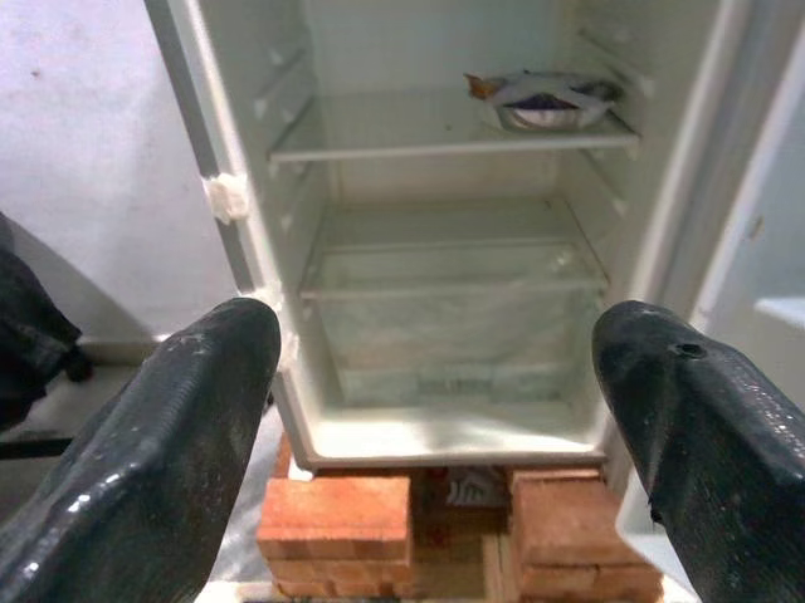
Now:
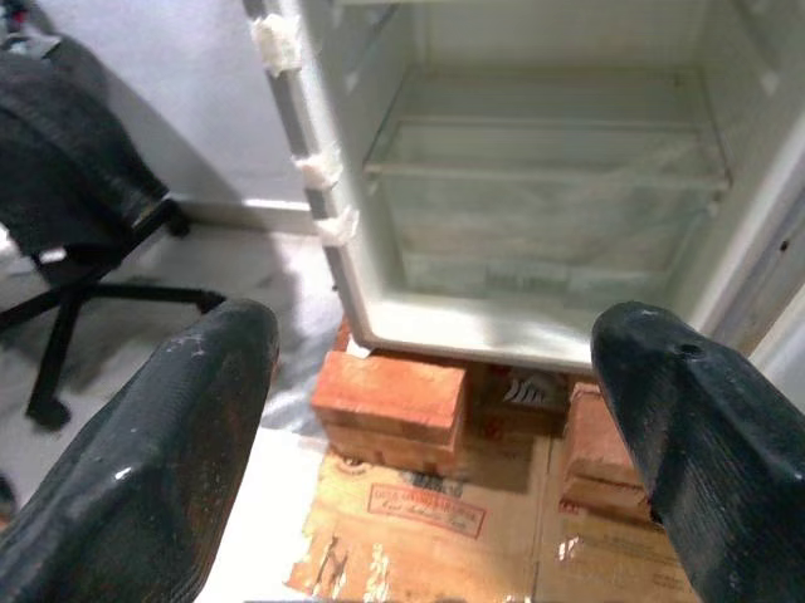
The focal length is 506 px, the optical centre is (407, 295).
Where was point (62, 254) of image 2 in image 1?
out of view
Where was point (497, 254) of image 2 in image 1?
[426, 361]
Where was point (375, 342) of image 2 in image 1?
[319, 462]
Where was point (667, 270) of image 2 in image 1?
[572, 358]
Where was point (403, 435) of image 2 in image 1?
[355, 557]
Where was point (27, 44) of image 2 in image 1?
out of view
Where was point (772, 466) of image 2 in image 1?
on the gripper
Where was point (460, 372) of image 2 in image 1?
[405, 480]
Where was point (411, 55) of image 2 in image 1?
[327, 195]
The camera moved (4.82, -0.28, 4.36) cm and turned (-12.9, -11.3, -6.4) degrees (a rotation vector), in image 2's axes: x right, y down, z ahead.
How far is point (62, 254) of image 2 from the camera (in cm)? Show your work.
In image 1: out of view, so can't triangulate
Depth ≈ 67.5 cm
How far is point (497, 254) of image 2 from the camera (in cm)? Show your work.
In image 1: (426, 361)
Lens distortion: small
With the camera's turn undone = (426, 361) rotated by (12.9, 11.3, 6.4) degrees = (527, 254)
Parallax in x = 527 - 497 = 30 px
Pixels from centre = 527 - 407 = 120 px
Depth = (focal length * move right - pixels from centre * move ahead) / parallax = (506 * 4.82 - 120 * 4.36) / 30 = (2438.92 - 523.2) / 30 = 1915.72 / 30 = 63.9 cm
